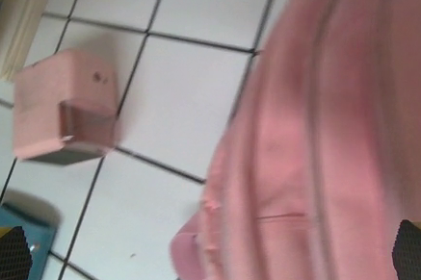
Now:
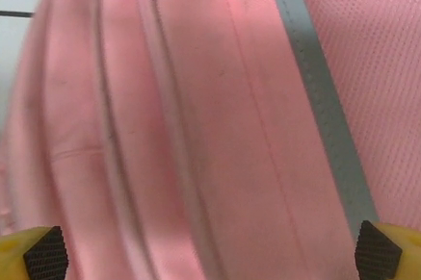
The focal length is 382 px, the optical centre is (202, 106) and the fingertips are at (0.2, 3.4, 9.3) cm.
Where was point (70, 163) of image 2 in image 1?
[275, 228]
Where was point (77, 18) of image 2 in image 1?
[290, 86]
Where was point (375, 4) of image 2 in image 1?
out of view
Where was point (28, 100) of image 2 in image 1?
[244, 167]
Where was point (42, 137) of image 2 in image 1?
[253, 201]
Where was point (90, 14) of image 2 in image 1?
[303, 87]
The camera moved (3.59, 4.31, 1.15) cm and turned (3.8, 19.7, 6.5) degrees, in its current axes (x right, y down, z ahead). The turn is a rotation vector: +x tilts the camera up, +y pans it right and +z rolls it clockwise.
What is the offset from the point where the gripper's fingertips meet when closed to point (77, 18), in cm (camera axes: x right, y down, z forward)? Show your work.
Match in image 1: (290, 86)
Lens distortion: small
With the camera's turn undone = (290, 86) rotated by (-3.8, -19.7, -6.5) degrees = (156, 109)
Disparity in y = 109 - 18 = 91 px
Pixels from centre = 109 - 106 = 3 px
Depth = (focal length * move down - pixels from centre * move ahead) / disparity = (382 * 4.31 - 3 * 1.15) / 91 = (1646.42 - 3.45) / 91 = 1642.97 / 91 = 18.1 cm
Right of the camera = (x - centre x) * depth / focal length = (77 - 202) * 18.1 / 382 = -5.9 cm
Down from the camera = (y - centre y) * depth / focal length = (18 - 106) * 18.1 / 382 = -4.2 cm
From the fingertips = (right, down, depth) - fingertips = (-5.9, -4.2, 18.1) - (0.2, 3.4, 9.3) = (-6.1, -7.6, 8.8) cm
Is that point where the fingertips would close? no
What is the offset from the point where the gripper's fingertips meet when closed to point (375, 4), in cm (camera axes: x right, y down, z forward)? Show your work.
Match in image 1: out of view, so can't triangulate
Depth by eye ~ 15.4 cm
Right of the camera = (x - centre x) * depth / focal length = (375 - 202) * 15.4 / 382 = 7.0 cm
Down from the camera = (y - centre y) * depth / focal length = (4 - 106) * 15.4 / 382 = -4.1 cm
From the fingertips = (right, down, depth) - fingertips = (7.0, -4.1, 15.4) - (0.2, 3.4, 9.3) = (6.8, -7.5, 6.1) cm
Is that point where the fingertips would close? no
